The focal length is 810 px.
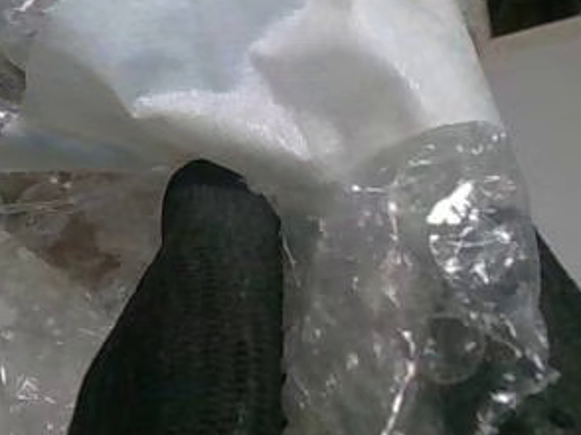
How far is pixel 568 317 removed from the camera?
66mm

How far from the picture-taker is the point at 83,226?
0.11 metres

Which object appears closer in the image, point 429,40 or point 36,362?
point 429,40

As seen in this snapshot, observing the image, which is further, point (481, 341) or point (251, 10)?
point (251, 10)

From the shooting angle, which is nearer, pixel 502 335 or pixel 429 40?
pixel 502 335

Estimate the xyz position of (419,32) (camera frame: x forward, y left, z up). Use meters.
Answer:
(0.088, -0.014, 0.021)

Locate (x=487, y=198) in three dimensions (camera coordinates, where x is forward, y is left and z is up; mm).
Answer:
(70, -17, 2)

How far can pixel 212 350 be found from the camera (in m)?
0.06

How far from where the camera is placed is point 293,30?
8.6 centimetres

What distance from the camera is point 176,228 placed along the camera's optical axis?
0.08m

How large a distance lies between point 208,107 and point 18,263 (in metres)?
0.06

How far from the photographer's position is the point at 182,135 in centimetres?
8.6

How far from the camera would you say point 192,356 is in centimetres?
6.4

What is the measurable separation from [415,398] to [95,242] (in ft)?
0.20

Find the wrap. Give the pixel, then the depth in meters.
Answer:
[204,64], 0.088 meters

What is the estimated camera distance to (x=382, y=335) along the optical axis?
7.0cm
